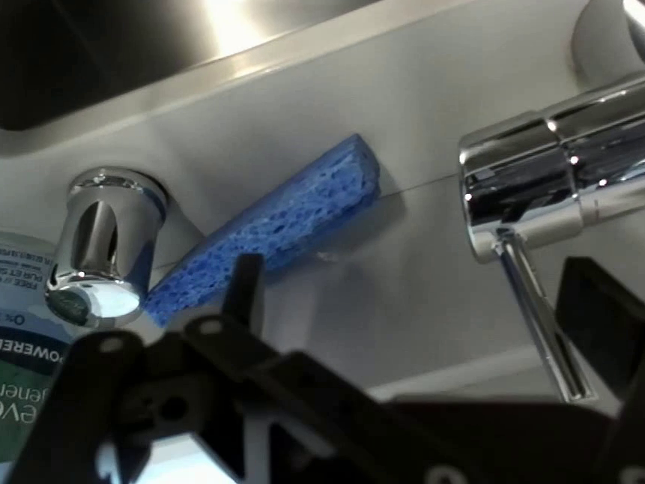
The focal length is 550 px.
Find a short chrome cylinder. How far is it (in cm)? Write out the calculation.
Position in the image: (103, 244)
Endpoints: (60, 237), (152, 258)
Size in the image = √((152 - 60)² + (258 - 237)²) = 94 px
True size ≈ 4.0 cm
Distance from the camera = focal length · true size / size in the image = 550 · 4.0 / 94 = 23.4 cm
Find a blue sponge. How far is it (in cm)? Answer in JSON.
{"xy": [280, 214], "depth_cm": 20.6}
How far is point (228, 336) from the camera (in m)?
0.11
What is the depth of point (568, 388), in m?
0.15
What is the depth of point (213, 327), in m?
0.11
